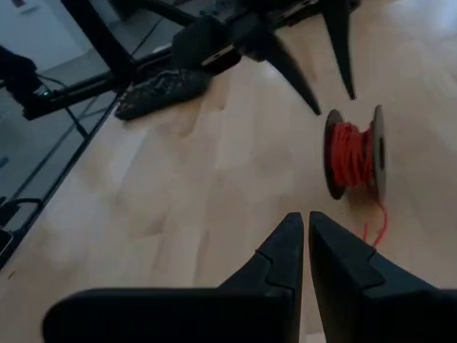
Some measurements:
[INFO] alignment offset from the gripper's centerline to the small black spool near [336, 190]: 33 mm to the right, 34 mm down
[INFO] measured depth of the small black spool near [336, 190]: 223 mm
